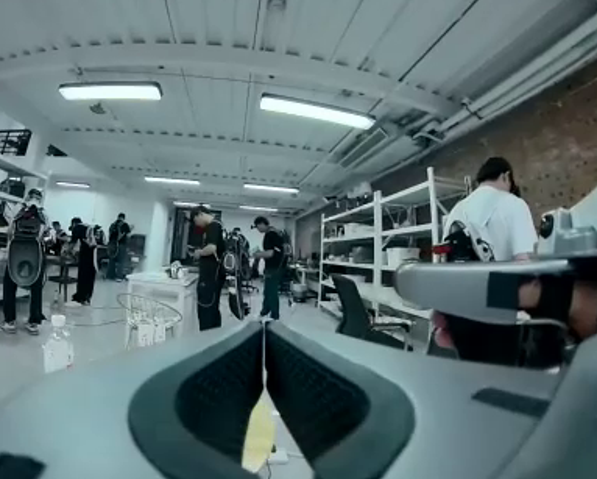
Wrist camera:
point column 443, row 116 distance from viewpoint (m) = 2.33
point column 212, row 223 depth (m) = 2.22
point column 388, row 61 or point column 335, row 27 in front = point column 335, row 27
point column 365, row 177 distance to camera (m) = 4.44
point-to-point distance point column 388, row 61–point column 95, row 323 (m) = 4.33
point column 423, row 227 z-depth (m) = 2.29
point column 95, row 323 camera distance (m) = 2.22
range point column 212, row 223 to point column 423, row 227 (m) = 2.11
